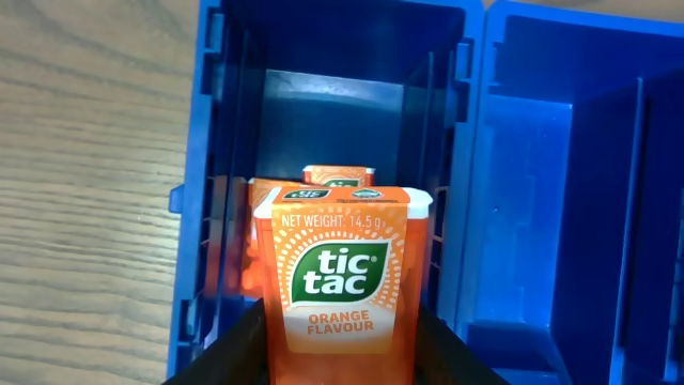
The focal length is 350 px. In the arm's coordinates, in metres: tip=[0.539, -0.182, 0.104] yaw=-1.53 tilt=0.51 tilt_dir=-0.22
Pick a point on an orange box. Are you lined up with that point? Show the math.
Orange box: at (343, 235)
Going straight down, the gripper lands at: (335, 321)
Offset right in the image ~ -0.001 m
Offset up in the image ~ 0.026 m
Image right, in the arm's axes = (cos(yaw), sin(yaw)) = (cos(-1.53), sin(-1.53)) = (0.041, -0.999)
Image up, in the arm's axes = (-sin(yaw), cos(yaw)) = (0.999, 0.041)
Move = offset right * image right + offset up * image up = -0.001 * (0.041, -0.999) + 0.026 * (0.999, 0.041) = (0.026, 0.002) m
New position = tip + move = (0.539, -0.182) + (0.026, 0.002) = (0.565, -0.180) m
Distance to move = sqrt(0.026**2 + 0.002**2) = 0.026 m
Lined up (within 0.02 m)? 0.026 >= 0.02, so no
